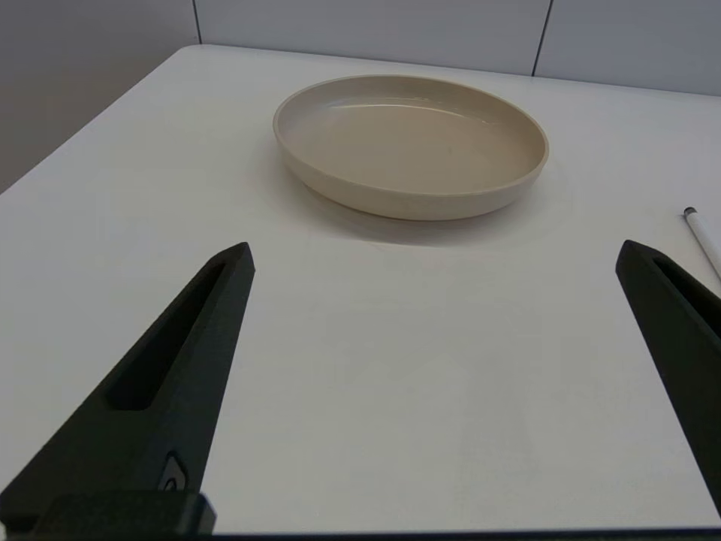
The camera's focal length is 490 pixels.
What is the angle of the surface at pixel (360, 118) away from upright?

83 deg

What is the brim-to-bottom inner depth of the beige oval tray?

2.9 centimetres

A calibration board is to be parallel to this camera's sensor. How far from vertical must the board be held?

41 deg

